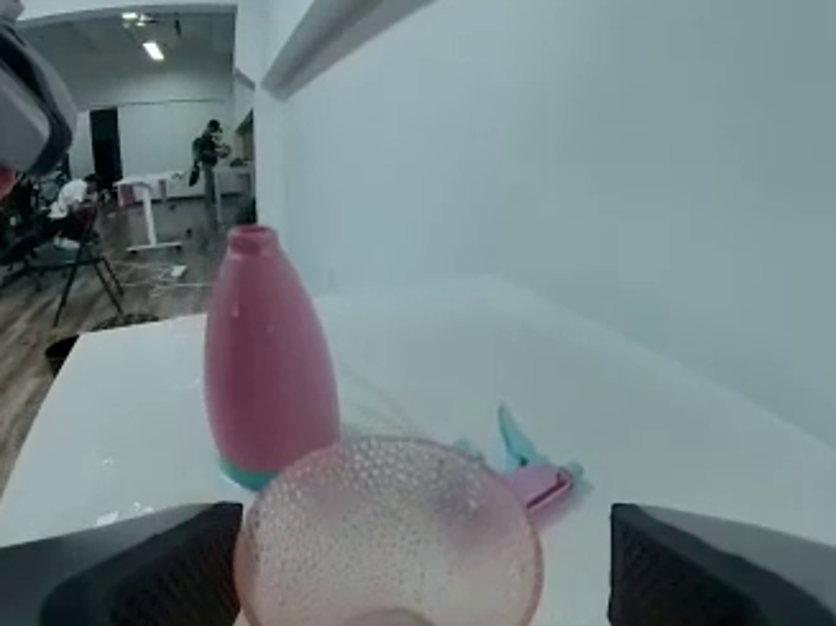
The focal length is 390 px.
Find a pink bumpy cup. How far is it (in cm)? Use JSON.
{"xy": [387, 560], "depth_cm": 9.6}
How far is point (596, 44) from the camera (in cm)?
44.9
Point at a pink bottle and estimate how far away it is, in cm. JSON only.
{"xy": [267, 366], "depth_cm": 19.9}
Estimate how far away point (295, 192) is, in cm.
258.1
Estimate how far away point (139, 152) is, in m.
4.045
